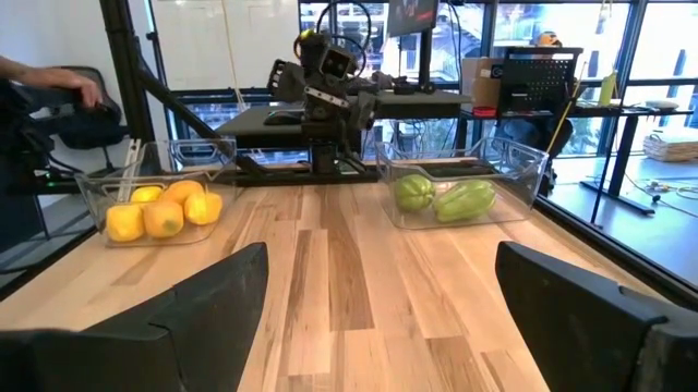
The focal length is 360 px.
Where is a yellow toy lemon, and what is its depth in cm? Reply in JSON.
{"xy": [124, 216], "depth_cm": 49.7}
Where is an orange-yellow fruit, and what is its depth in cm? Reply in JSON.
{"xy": [204, 203], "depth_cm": 54.7}
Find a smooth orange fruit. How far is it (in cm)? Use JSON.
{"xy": [188, 186], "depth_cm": 55.6}
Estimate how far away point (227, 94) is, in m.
3.223
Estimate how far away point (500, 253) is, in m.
0.107
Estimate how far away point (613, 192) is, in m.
3.079
